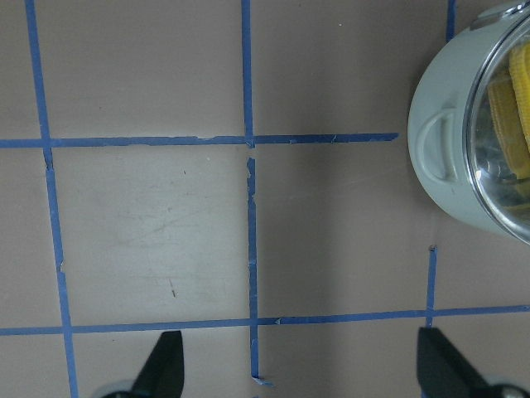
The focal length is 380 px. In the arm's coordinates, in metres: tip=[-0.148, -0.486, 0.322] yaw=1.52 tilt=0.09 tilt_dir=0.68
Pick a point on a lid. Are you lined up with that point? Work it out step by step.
Lid: at (498, 137)
Spot straight below the gripper: (261, 201)
Offset right in the image ≈ 0.284 m
Offset up in the image ≈ 0.075 m
Image right, in the arm's axes = (cos(yaw), sin(yaw)) = (cos(1.52), sin(1.52)) = (0.051, 0.999)
Image up, in the arm's axes = (-sin(yaw), cos(yaw)) = (-0.999, 0.051)
Move = offset right · image right + offset up · image up = 0.284 · (0.051, 0.999) + 0.075 · (-0.999, 0.051) = (-0.060, 0.288) m
Target = tip + move = (-0.148, -0.486) + (-0.060, 0.288) = (-0.208, -0.198) m
Distance to move = √((-0.060)² + 0.288²) = 0.294 m
Lined up (within 0.02 m)? 0.294 ≥ 0.02, so no
